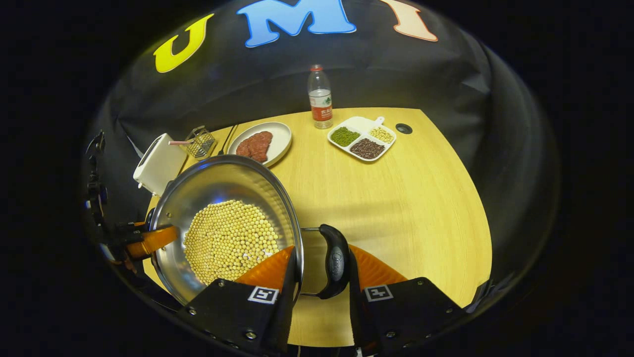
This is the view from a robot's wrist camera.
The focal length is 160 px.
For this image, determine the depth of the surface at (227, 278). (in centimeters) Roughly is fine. Estimated at 16 cm.
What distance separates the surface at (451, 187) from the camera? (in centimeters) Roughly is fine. Close to 28 cm.
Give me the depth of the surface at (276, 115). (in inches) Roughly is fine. The camera is 22 in from the surface at (276, 115).
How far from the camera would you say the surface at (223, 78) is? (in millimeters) 374 mm from the camera.
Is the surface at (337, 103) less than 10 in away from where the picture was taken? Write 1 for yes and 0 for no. 0
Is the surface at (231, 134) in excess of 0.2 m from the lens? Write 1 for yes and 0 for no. 1
